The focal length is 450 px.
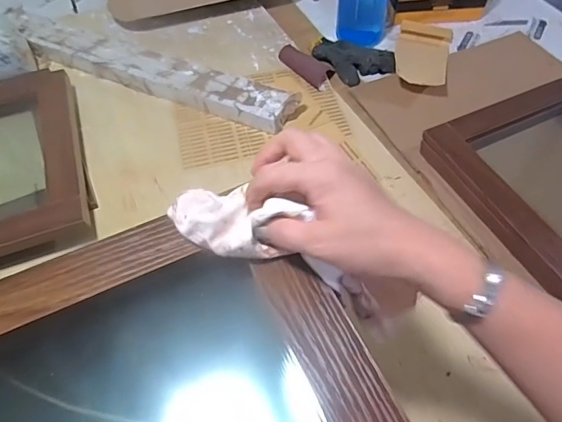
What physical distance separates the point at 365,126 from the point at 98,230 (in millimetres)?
470

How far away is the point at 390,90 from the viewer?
884 millimetres

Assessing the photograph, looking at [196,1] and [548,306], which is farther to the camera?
[196,1]

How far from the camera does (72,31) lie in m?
0.891

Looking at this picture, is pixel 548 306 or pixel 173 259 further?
pixel 173 259

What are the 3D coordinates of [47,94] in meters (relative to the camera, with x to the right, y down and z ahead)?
(-0.395, -0.199, 0.759)

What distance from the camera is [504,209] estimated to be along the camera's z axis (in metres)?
0.633

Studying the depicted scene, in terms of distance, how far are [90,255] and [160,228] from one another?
0.180 feet

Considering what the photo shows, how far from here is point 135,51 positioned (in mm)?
865

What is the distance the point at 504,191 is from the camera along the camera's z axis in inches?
25.66

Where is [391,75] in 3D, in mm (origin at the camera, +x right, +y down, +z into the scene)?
(222, -272, 877)

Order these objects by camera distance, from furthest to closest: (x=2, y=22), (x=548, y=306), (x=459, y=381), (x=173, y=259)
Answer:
(x=2, y=22)
(x=459, y=381)
(x=173, y=259)
(x=548, y=306)

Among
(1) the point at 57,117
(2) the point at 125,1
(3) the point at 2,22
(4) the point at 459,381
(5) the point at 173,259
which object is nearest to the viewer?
(5) the point at 173,259

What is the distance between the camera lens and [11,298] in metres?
0.336

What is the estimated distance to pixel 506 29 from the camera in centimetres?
97.3

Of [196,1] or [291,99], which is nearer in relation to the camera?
[291,99]

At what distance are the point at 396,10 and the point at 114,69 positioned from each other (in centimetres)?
61.1

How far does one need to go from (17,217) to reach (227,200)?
418 mm

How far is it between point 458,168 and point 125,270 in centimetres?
52.7

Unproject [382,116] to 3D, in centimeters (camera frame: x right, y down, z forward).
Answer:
(20.2, -18.9, 87.4)

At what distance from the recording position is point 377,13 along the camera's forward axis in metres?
0.896

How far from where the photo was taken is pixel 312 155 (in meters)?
0.323

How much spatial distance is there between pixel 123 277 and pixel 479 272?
0.813 feet
